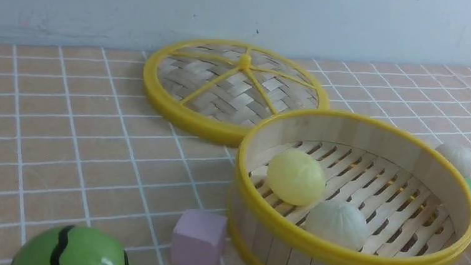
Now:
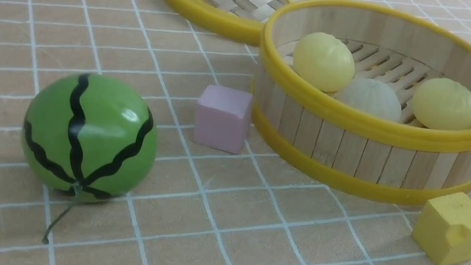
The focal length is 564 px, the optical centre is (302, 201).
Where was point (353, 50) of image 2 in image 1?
[327, 153]
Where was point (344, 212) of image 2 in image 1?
out of view
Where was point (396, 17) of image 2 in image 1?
[367, 123]
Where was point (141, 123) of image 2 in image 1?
out of view
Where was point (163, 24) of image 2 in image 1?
[146, 130]
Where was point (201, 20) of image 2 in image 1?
[183, 124]
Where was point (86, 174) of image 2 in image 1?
out of view
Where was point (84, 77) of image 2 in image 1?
[64, 234]
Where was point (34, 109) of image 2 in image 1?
out of view
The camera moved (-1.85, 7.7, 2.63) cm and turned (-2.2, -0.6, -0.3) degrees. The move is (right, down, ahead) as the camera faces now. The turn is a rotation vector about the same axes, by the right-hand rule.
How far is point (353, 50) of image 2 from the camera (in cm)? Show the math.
In image 1: (327, 153)
Lens distortion: small
Without the rotation = (327, 153) rotated by (2.2, 0.6, 0.3) degrees = (333, 131)
Disparity in y = 131 - 50 = 81 px
Pixels from centre = 131 - 201 = -70 px
Depth = (focal length * move down - pixels from centre * move ahead) / disparity = (564 * 7.7 - (-70) * 2.63) / 81 = (4342.8 - (-184.1)) / 81 = 4526.9 / 81 = 55.9 cm
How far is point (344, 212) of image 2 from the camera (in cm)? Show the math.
In image 1: out of view, so can't triangulate
Depth by eye: about 41.3 cm
